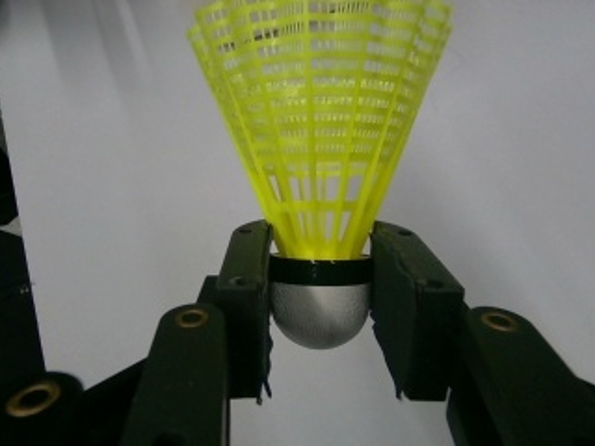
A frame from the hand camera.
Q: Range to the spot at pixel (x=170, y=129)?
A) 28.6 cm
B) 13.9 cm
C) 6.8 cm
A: A
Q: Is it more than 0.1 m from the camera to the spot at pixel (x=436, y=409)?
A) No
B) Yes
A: B
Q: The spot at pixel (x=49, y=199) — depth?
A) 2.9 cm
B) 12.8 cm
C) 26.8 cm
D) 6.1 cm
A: C
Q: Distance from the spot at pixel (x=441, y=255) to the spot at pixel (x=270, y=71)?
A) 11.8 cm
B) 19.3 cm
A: B
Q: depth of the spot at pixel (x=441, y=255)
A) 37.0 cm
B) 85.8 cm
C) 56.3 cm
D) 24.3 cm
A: D
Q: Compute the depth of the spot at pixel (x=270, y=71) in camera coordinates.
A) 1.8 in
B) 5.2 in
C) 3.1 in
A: C
